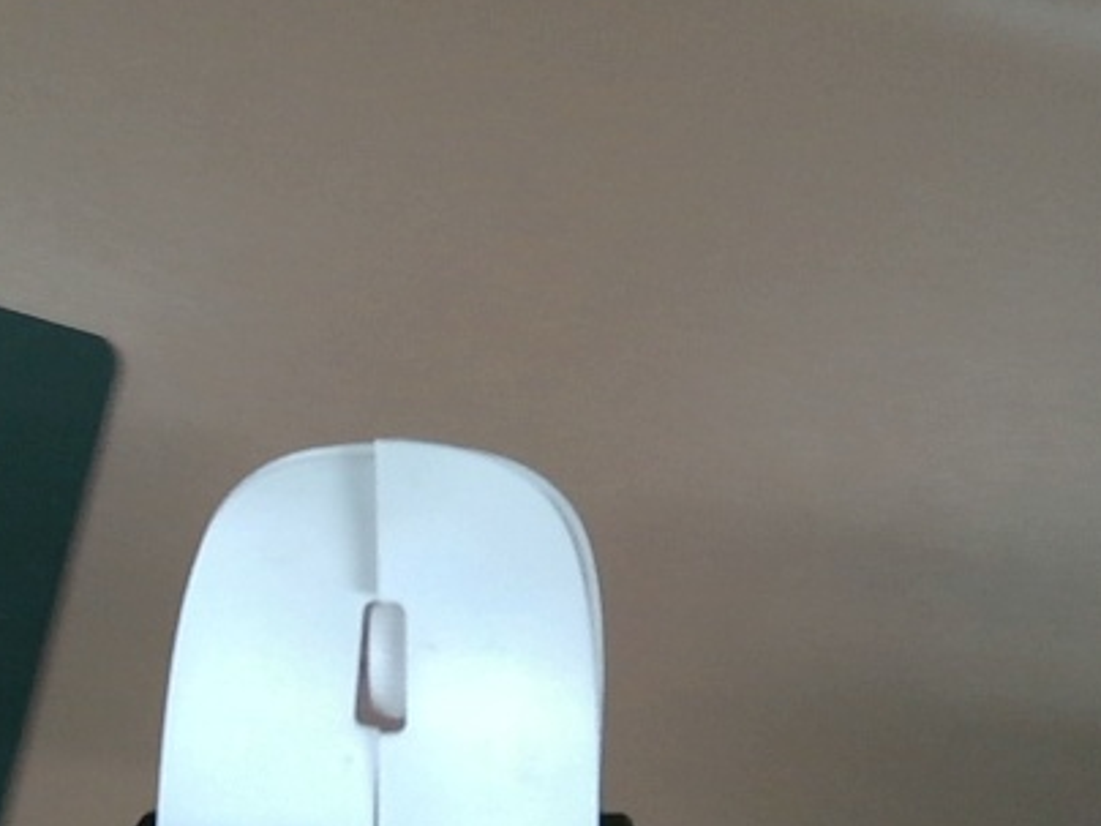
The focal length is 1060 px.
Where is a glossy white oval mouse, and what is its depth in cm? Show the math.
Position in the image: (377, 789)
Edge pixels: (159, 791), (598, 791)
Span in pixels = 598 - 159 = 439 px
Real span ≈ 5.4 cm
Distance = focal length · real span / span in pixels = 1060 · 5.4 / 439 = 13.0 cm
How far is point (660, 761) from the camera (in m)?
0.377
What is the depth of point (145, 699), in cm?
38.2
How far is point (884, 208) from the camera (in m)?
0.359
